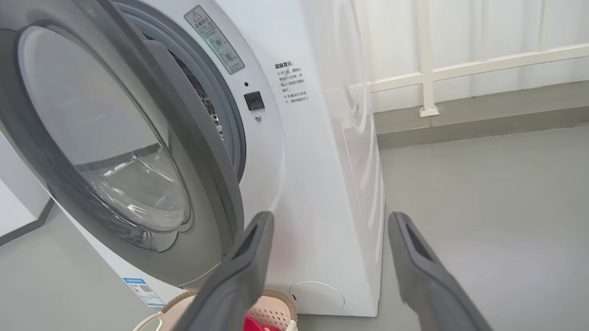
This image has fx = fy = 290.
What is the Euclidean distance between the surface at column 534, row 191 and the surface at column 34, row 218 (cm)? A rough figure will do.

The segment joining the surface at column 534, row 191 and the surface at column 34, row 218 has a length of 218 cm.

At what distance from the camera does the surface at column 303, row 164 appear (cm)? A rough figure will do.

In this image, the depth of the surface at column 303, row 164 is roughly 39 cm.

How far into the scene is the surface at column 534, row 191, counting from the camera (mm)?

Seen from the camera, the surface at column 534, row 191 lies at a depth of 710 mm.

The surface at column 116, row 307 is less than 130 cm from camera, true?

yep

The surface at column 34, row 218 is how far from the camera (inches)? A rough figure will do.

The distance from the camera to the surface at column 34, row 218 is 62 in.

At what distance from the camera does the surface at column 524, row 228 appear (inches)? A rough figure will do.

From the viewpoint of this photo, the surface at column 524, row 228 is 24 in away.

